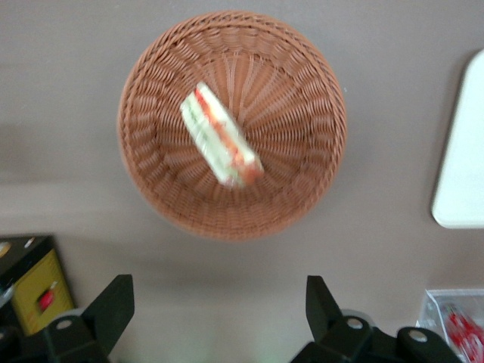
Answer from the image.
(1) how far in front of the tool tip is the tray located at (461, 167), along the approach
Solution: 28.6 centimetres.
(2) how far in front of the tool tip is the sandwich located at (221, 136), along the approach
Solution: 18.1 centimetres.
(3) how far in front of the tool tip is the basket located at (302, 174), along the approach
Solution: 27.0 centimetres.
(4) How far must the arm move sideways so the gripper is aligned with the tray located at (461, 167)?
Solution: 34.4 centimetres right.
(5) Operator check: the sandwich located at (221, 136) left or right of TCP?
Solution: Left.
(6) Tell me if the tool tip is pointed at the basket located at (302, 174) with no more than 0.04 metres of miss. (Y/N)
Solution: N.
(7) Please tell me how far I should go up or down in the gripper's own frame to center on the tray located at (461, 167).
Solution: 3.2 centimetres up.
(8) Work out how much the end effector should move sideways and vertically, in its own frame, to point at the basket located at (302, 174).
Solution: 9.9 centimetres right; 2.4 centimetres up.
